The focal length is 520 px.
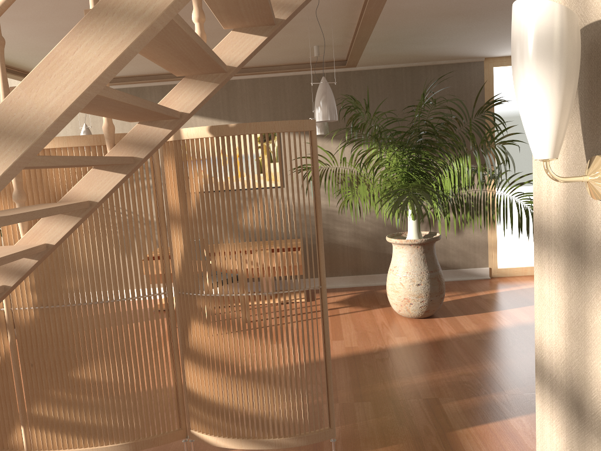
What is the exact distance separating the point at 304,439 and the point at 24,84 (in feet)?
6.50

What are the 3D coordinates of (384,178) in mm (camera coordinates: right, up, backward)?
(744, 412, -4598)

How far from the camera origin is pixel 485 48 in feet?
16.4

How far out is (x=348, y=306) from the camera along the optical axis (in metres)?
5.14

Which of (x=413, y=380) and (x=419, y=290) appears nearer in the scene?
(x=413, y=380)

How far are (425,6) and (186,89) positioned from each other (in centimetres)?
201

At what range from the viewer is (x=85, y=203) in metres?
2.17

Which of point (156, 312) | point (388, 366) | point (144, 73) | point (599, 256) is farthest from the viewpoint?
point (144, 73)

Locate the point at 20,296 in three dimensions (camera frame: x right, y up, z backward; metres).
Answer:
(-1.32, -0.34, -2.45)

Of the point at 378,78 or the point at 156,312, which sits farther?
the point at 378,78

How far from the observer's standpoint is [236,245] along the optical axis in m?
2.39

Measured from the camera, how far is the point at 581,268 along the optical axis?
3.36ft

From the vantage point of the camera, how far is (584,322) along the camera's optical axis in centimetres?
103

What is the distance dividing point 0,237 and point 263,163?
50.0 inches

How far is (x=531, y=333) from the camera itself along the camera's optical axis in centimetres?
405

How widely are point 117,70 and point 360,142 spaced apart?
460 cm

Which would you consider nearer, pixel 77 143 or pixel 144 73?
pixel 77 143

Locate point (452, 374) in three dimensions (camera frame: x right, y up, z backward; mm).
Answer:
(1000, -977, -3418)

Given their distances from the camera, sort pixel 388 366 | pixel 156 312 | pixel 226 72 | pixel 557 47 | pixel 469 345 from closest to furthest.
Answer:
pixel 557 47 → pixel 226 72 → pixel 156 312 → pixel 388 366 → pixel 469 345

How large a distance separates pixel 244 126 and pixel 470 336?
2.71 metres

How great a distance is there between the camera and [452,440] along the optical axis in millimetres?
2642

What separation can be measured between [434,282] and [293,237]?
1.89m

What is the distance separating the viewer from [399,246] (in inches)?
178
